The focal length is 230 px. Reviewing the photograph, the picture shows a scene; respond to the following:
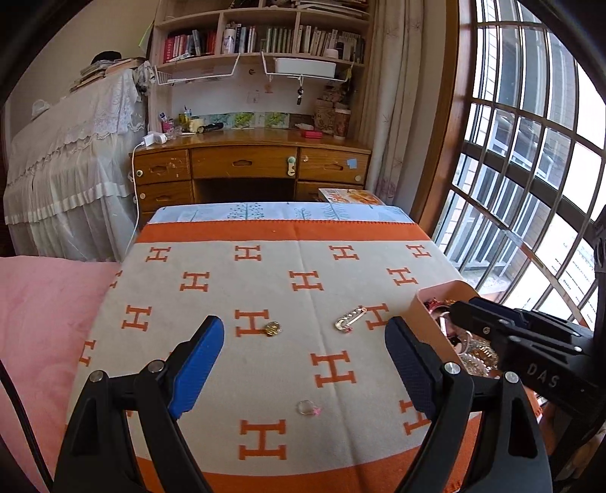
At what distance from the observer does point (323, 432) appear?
0.610ft

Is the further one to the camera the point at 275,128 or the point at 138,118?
the point at 275,128

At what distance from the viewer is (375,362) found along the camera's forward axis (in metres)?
0.26

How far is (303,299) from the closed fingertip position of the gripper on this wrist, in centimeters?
20.1

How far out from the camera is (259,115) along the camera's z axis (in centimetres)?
127.5

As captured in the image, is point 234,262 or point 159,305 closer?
point 159,305

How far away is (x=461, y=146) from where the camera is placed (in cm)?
68.5

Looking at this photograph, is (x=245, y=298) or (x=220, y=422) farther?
(x=245, y=298)

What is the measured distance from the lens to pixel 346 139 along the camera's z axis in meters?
1.12

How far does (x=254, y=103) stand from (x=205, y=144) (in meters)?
0.59

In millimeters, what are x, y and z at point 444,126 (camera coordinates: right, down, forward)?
(543, -498, 656)

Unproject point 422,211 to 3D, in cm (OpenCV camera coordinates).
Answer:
(51.2, -19.8, 88.3)

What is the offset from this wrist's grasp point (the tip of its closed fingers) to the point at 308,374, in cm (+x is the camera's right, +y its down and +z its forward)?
(0.8, 9.7, 10.8)

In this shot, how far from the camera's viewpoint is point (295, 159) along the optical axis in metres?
0.98

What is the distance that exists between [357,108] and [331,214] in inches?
37.00

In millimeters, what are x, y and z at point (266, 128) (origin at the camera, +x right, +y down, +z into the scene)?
(-225, -819, 1306)

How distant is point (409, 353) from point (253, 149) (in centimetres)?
102.7

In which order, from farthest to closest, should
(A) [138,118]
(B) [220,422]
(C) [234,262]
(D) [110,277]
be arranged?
(A) [138,118], (D) [110,277], (C) [234,262], (B) [220,422]

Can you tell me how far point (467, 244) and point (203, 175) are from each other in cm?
155.6

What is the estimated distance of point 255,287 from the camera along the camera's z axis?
34.0 cm

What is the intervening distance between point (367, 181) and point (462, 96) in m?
0.63

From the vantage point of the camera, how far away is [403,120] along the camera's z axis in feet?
2.76

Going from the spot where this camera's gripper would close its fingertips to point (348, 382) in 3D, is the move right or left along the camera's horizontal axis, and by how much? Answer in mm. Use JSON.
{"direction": "right", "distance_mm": 54}

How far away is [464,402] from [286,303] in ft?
0.93

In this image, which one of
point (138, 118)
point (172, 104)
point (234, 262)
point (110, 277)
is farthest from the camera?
point (172, 104)

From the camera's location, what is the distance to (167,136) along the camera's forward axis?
101.0cm

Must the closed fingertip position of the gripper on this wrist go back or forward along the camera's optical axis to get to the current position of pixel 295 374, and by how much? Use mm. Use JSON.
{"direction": "forward", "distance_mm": 107}
